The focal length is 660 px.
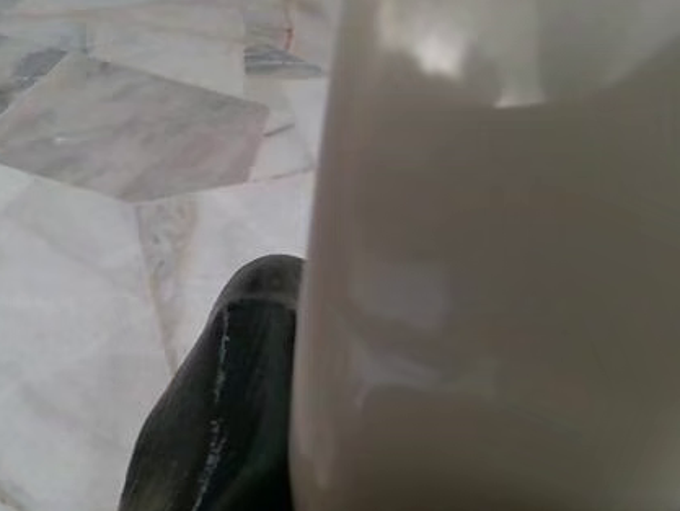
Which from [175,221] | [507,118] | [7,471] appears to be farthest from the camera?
[175,221]

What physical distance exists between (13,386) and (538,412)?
0.83 m

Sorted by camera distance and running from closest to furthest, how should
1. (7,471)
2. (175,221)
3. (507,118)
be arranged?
1. (507,118)
2. (7,471)
3. (175,221)

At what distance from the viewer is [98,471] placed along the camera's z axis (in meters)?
0.73

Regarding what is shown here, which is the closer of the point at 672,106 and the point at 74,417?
the point at 672,106

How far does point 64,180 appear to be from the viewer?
965mm

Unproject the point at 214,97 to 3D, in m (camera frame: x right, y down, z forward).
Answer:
(-0.216, -0.271, 1.128)

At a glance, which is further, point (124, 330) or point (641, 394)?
point (124, 330)

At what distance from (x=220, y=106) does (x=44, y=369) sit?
535mm

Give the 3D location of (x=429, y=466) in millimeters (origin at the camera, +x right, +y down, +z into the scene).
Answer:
(9, 21, 67)

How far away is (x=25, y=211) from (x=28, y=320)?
18.6 centimetres

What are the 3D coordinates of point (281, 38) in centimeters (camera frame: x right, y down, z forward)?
(-11.2, -40.9, 125.4)

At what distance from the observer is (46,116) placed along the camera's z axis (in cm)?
104.0

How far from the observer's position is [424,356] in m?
0.07

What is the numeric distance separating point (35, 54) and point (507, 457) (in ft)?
4.13

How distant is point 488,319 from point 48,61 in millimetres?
1234

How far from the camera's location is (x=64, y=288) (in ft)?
2.82

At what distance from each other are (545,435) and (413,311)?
0.056 ft

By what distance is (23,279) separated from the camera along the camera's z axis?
2.810 ft

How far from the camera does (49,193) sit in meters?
0.95

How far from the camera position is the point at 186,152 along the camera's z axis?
1037 millimetres

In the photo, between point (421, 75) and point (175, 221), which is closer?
point (421, 75)

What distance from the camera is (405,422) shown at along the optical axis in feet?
0.22
